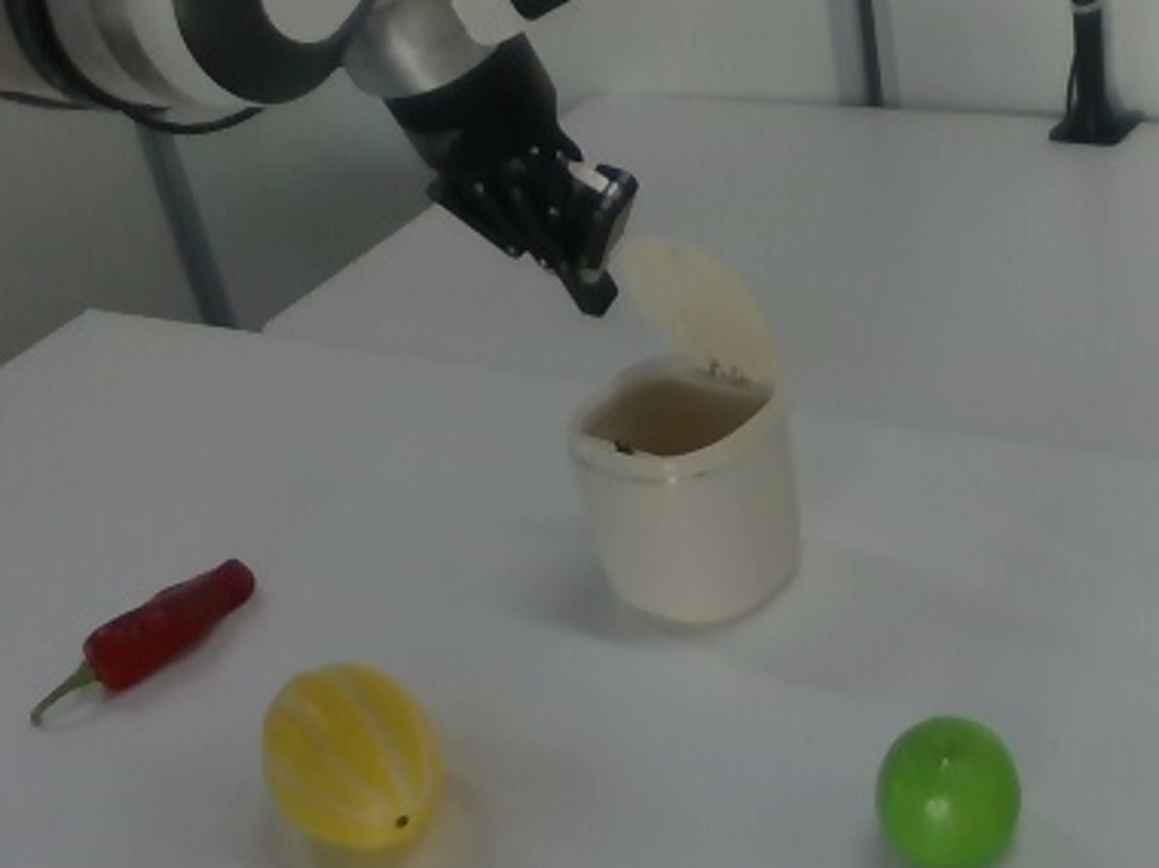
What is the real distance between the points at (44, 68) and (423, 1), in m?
0.160
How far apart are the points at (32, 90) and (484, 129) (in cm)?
19.7
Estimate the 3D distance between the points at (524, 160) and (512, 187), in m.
0.017
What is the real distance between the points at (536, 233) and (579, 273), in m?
0.040
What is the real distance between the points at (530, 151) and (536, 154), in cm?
0.3
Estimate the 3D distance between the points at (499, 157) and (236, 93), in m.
0.167
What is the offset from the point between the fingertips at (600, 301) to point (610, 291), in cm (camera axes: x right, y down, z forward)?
0.7, -0.3, -1.6
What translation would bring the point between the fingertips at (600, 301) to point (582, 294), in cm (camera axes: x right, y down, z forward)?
-0.7, -0.1, -1.9
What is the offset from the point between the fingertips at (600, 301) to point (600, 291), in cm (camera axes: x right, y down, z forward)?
0.3, -0.2, -2.2
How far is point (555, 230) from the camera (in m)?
0.946
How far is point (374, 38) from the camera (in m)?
0.826
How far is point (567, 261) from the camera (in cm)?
96.7
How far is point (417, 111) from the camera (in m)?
0.868
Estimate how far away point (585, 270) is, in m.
0.978
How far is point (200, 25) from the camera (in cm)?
71.7
